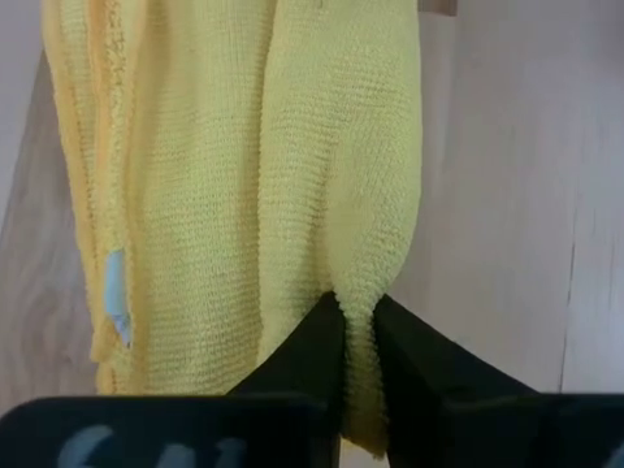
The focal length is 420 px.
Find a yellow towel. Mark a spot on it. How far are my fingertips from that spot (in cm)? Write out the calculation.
Where the fingertips would meet: at (352, 311), depth ≈ 11.0 cm
Yellow towel: at (347, 281), depth ≈ 10.1 cm
Ahead = object depth − fingertip depth = 10.1 − 11.0 = -0.9 cm
Right of the fingertips ≈ -0.2 cm
Down from the fingertips ≈ -0.9 cm
Distance = √(ahead² + right² + down²) = √((-0.9)² + (-0.2)² + (-0.9)²) = 1.3 cm
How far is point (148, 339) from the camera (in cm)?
11.9
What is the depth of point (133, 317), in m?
0.120
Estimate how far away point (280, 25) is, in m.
0.125
